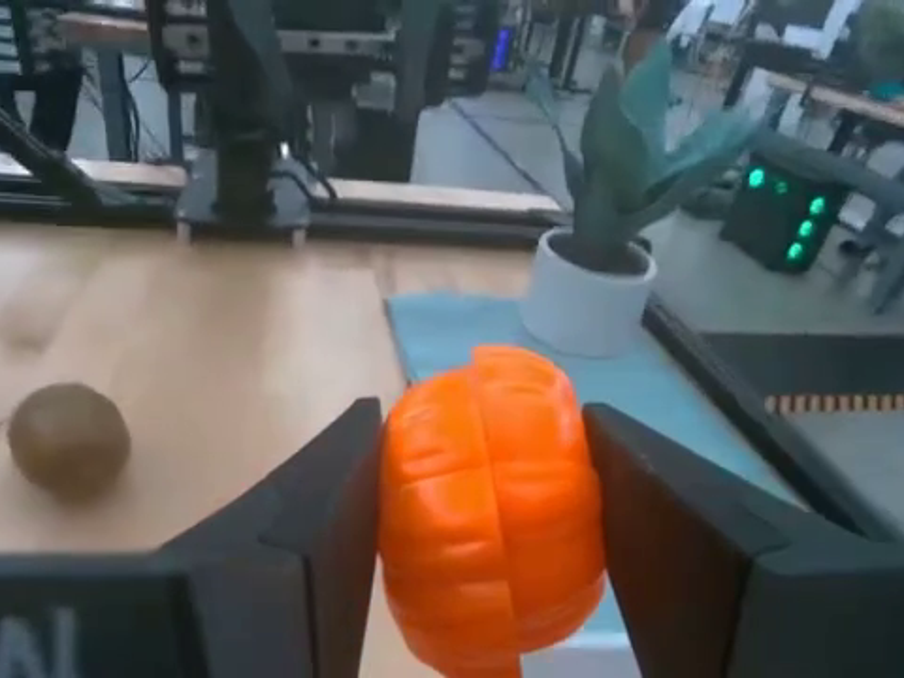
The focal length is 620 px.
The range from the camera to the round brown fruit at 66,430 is 30cm.
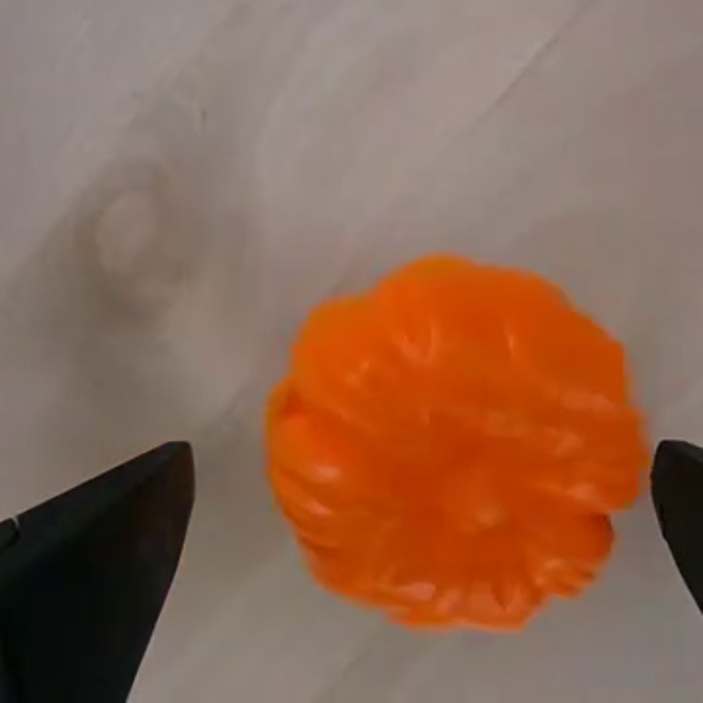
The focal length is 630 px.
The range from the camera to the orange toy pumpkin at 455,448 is 8cm.
